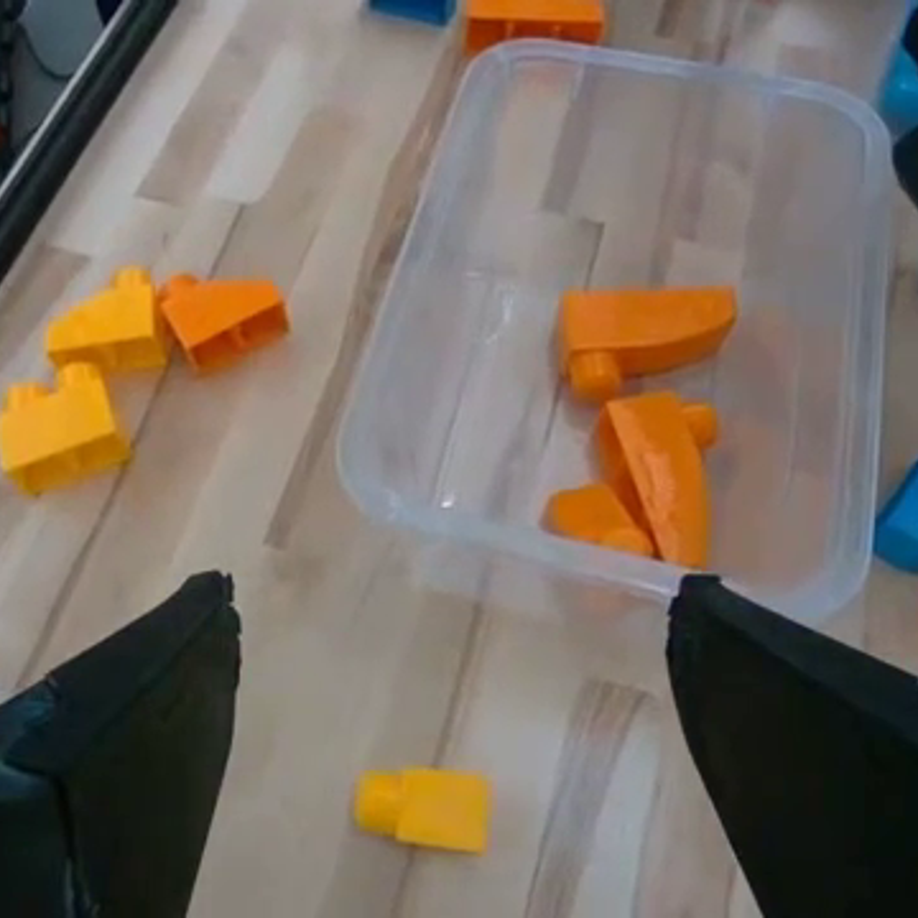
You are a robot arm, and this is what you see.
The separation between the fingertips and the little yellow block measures 27.9 cm.
